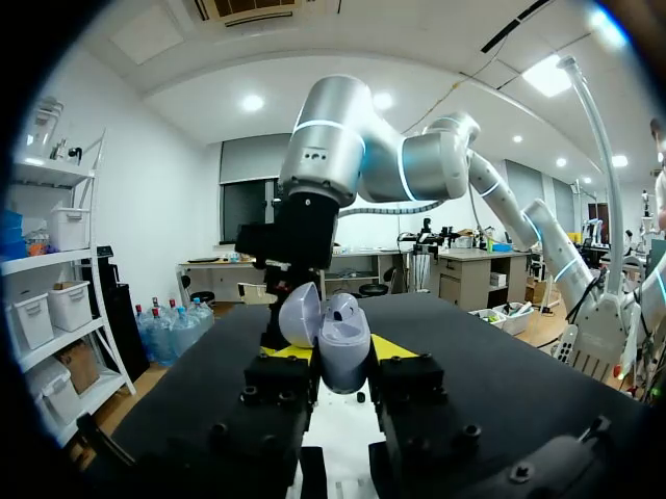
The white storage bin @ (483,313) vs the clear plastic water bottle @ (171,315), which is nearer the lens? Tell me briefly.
Should be the clear plastic water bottle.
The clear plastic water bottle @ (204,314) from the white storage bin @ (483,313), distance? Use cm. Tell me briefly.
Best guess: 236 cm.
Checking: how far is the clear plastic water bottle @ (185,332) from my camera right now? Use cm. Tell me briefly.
Estimated at 123 cm.
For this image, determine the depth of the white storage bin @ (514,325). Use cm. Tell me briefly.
Approximately 134 cm.
